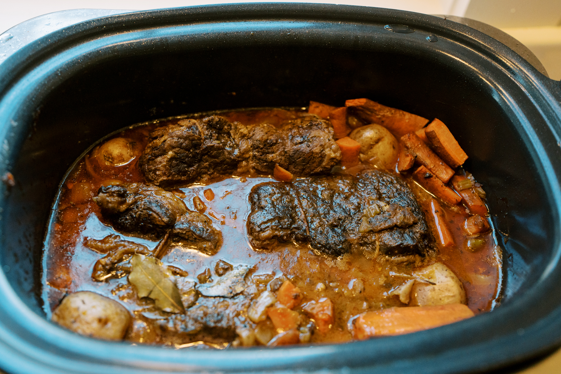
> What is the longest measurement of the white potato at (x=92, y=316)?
4.3 cm
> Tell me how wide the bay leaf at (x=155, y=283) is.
2.4 cm
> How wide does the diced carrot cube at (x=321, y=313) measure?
2.0 cm
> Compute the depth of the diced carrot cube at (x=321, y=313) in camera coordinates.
30.0 cm
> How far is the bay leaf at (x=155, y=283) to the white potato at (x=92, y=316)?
4.1 cm
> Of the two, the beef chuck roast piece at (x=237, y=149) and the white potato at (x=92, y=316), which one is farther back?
The beef chuck roast piece
